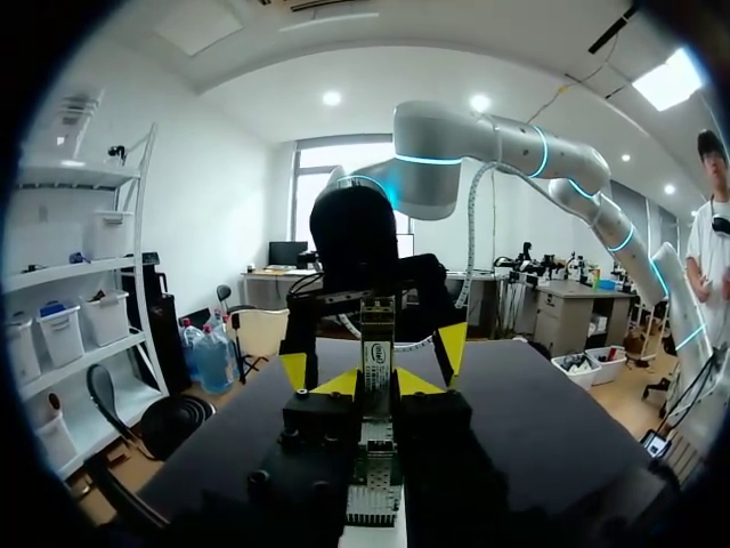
(1) whether pixel (341, 225) is farther from the viewer than the optical module at (378, 355)
(Y/N)
Solution: Y.
(2) Estimate depth: pixel (542, 183). (in m) Use a full sentence.
Solution: Looking through the camera, pixel (542, 183) is about 2.42 m away.
(3) I need to know which of pixel (327, 153) and pixel (227, 371) is farther from the camera. Use a full sentence.
Solution: Given pixel (327, 153) and pixel (227, 371), the farther one from the lens is pixel (327, 153).
(4) distance from camera to pixel (308, 361) in m? Use a full sentence.
Solution: The range from the camera to pixel (308, 361) is 0.15 m.
